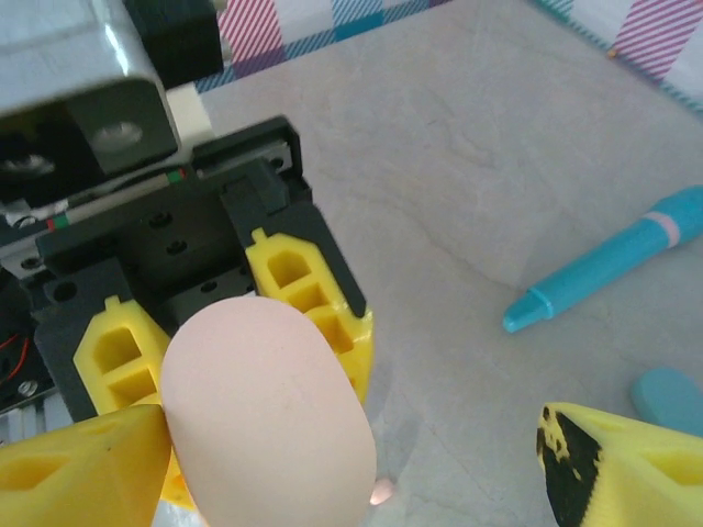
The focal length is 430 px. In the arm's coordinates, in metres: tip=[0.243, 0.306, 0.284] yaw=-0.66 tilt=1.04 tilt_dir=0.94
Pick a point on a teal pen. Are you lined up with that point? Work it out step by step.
Teal pen: pixel (672, 224)
Going straight down, the gripper lands at: (354, 435)
Gap right in the image ≈ 0.276 m
Gap up in the image ≈ 0.217 m
Image right, in the arm's axes = (cos(yaw), sin(yaw)) = (cos(-0.66), sin(-0.66)) = (0.790, -0.613)
Image up, in the arm's axes = (-sin(yaw), cos(yaw)) = (0.613, 0.790)
Move = gap right × image right + gap up × image up = 0.276 × (0.790, -0.613) + 0.217 × (0.613, 0.790) = (0.351, 0.002) m
Goal = tip + move = (0.243, 0.306) + (0.351, 0.002) = (0.594, 0.308) m
Length of the move = √(0.351² + 0.002²) = 0.351 m
Lined up (within 0.02 m)? 0.351 ≥ 0.02, so no
